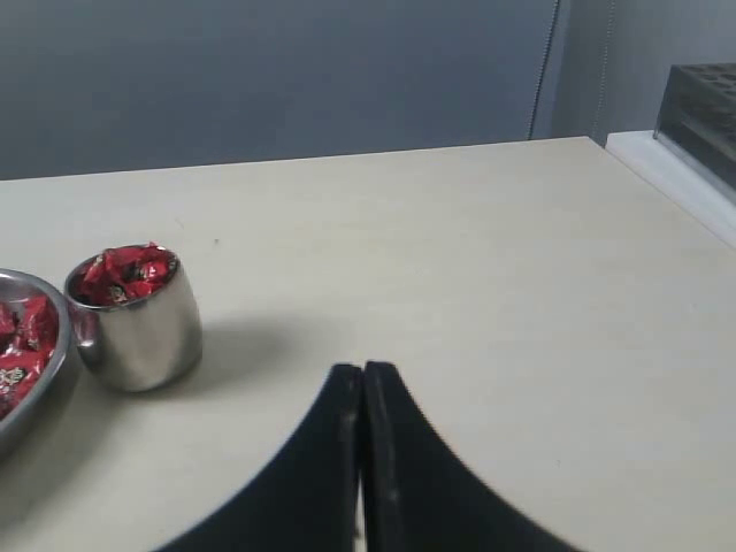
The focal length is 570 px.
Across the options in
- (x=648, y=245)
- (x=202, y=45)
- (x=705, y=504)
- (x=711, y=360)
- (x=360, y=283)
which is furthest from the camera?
(x=202, y=45)

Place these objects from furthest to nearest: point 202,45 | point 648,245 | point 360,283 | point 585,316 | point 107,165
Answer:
1. point 107,165
2. point 202,45
3. point 648,245
4. point 360,283
5. point 585,316

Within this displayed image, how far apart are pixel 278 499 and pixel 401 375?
1.035 feet

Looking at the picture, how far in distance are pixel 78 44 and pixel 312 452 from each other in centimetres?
84.7

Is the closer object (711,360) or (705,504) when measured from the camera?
(705,504)

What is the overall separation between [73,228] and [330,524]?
22.09 inches

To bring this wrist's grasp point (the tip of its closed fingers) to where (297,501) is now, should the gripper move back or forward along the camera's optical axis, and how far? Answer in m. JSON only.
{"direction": "back", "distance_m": 0.052}

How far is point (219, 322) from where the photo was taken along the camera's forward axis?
1.399 ft

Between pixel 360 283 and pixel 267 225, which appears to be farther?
pixel 267 225

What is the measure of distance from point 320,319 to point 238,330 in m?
0.060

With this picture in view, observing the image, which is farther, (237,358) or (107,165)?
(107,165)

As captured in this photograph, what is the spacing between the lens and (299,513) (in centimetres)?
6.6

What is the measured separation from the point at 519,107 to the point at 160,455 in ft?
2.493

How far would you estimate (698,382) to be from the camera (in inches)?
14.46

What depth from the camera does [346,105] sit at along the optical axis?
0.867 m

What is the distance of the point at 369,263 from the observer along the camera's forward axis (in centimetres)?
48.7

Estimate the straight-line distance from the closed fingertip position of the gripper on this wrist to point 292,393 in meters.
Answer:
0.258

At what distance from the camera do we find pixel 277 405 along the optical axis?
359mm

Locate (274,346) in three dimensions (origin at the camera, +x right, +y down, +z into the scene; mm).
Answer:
(-65, 68, 404)

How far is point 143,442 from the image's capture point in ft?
1.110

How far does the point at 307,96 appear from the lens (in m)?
0.851

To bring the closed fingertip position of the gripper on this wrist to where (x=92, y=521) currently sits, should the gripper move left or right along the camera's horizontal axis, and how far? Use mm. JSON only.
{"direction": "left", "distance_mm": 142}

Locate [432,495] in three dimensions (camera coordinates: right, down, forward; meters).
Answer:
(0.008, 0.030, 0.070)

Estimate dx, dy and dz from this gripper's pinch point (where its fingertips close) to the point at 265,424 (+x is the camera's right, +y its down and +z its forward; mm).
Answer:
(-61, 73, 226)

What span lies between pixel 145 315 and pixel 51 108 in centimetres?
63.2

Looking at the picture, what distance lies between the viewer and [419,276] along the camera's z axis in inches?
18.47

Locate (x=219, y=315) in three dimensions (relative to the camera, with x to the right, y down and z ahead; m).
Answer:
(-0.112, 0.049, 0.434)
